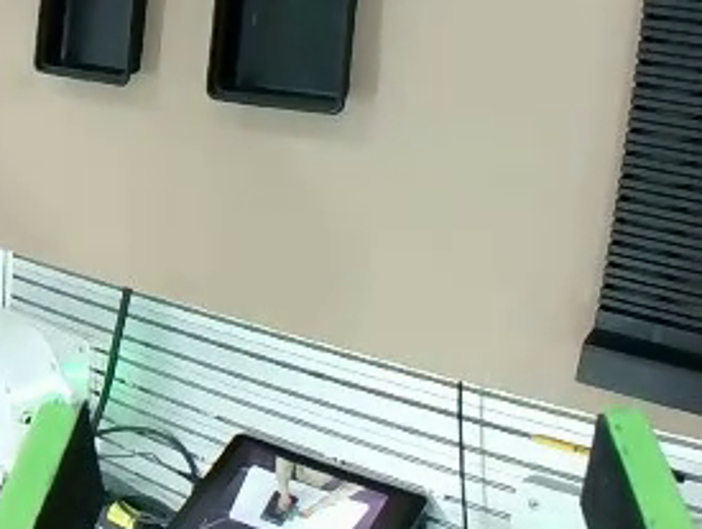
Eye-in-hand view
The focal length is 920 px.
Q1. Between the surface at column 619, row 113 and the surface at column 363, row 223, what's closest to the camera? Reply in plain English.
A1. The surface at column 619, row 113 is closer.

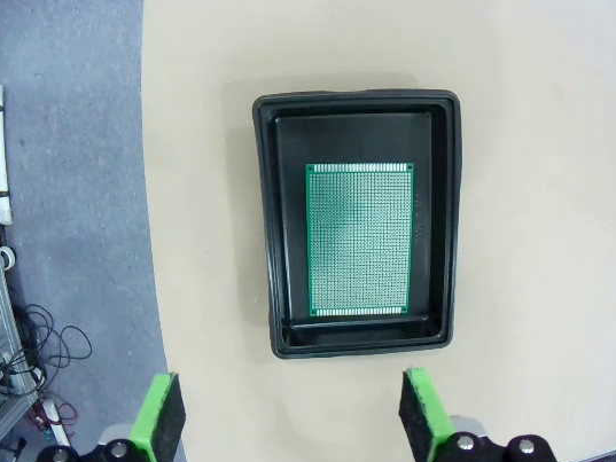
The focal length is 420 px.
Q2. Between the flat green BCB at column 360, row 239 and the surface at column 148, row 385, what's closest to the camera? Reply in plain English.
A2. The flat green BCB at column 360, row 239 is closer.

